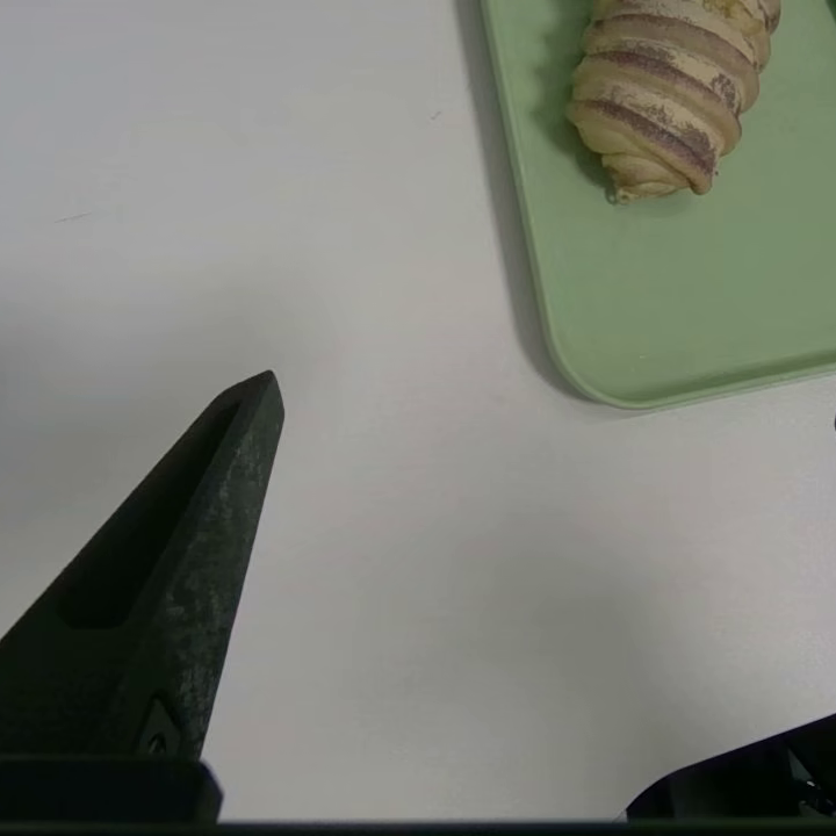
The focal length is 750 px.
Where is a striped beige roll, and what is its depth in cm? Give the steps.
Pixel: (668, 71)
Opposite edges: (571, 101), (754, 101)
Apparent span = 754 - 571 = 183 px
Actual span ≈ 6.6 cm
Depth = focal length × actual span / apparent span = 750 × 6.6 / 183 = 27.0 cm
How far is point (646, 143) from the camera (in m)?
0.25
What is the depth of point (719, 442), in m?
0.30
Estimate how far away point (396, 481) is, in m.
0.26
